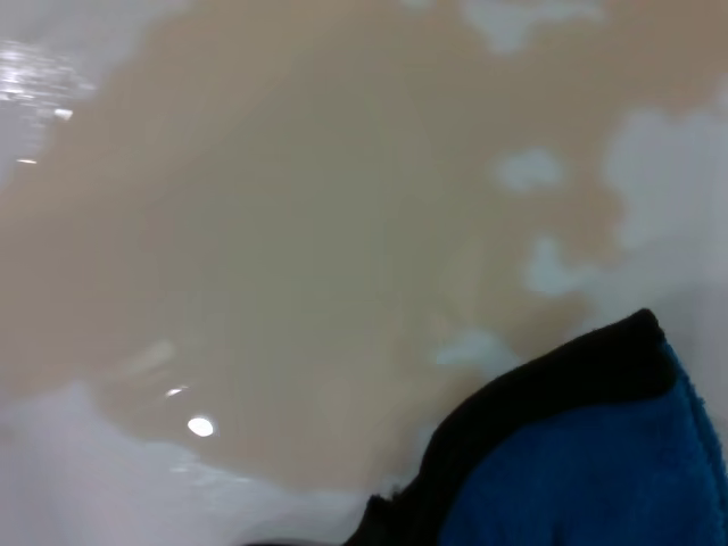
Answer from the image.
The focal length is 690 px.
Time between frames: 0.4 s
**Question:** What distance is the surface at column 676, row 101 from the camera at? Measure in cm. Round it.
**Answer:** The depth is 18 cm.

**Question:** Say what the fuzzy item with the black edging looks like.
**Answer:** It looks like a piece of blue plush cloth, possibly a cleaning cloth or mitt.

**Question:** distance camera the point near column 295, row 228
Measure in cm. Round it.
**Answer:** Approximately 19 cm.

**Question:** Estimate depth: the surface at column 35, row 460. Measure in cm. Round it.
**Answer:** 18 cm.

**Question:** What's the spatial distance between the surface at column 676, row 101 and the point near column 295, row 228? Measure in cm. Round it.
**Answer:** Around 11 cm.

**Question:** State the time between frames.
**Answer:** The time between frames is 0.4 s.

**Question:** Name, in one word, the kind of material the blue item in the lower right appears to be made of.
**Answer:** Fabric

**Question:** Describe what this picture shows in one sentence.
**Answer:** A blue fuzzy cloth item with a black border is at the lower right, in front of a glossy pale surface with a large irregular beige-brown patch and some bright reflections.

